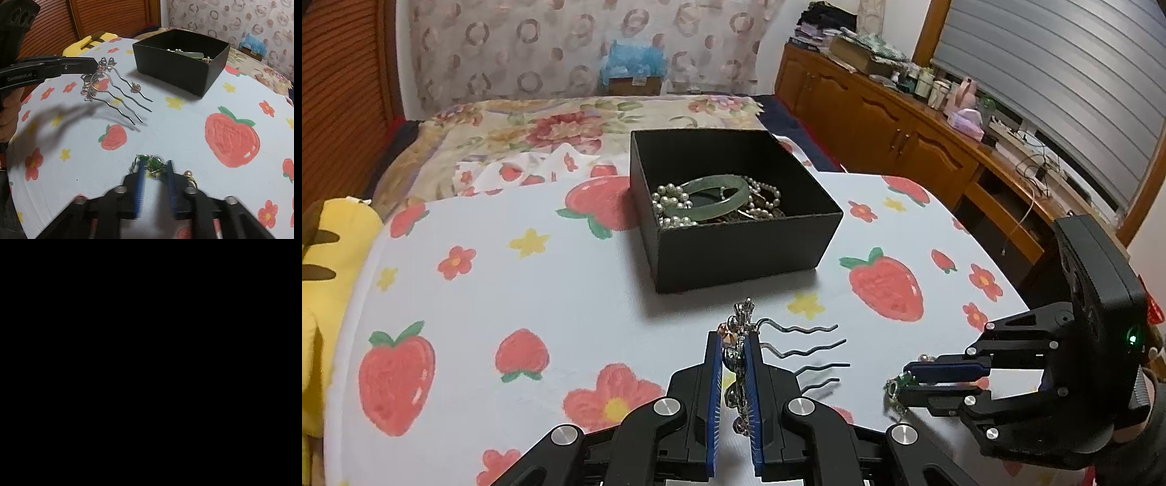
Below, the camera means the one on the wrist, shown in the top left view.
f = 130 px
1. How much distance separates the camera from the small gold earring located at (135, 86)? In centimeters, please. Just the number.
20.2
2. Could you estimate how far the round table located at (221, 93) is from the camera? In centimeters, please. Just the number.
18.0
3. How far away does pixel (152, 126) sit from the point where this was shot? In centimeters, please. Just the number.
15.8
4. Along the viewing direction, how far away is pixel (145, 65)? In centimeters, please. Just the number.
20.7
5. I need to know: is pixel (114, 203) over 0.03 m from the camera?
yep
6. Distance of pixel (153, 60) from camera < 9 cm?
nope
